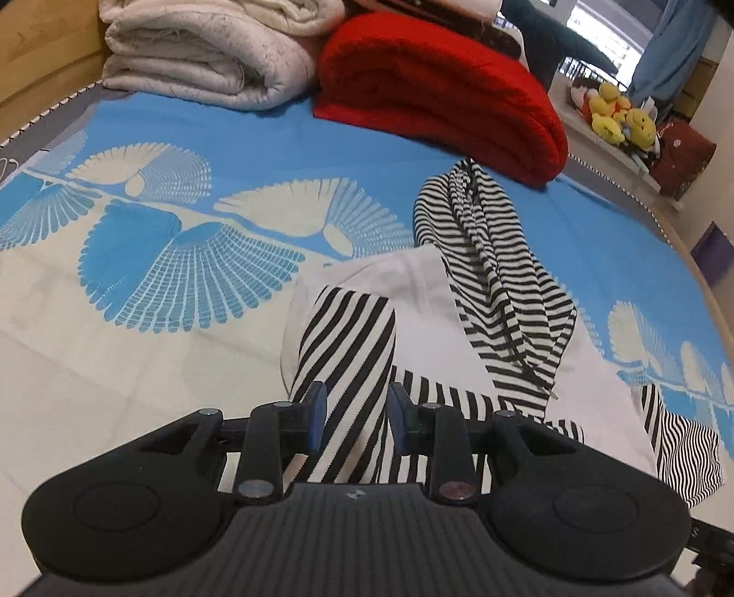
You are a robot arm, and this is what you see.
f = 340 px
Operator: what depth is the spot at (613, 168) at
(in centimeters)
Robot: 100.0
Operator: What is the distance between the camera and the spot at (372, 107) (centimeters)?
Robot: 60.3
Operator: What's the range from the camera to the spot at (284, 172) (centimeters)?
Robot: 46.1
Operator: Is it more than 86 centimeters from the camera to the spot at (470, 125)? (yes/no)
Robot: no
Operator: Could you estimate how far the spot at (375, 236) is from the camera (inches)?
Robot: 16.9
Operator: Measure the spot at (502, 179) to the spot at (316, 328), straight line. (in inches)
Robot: 23.0
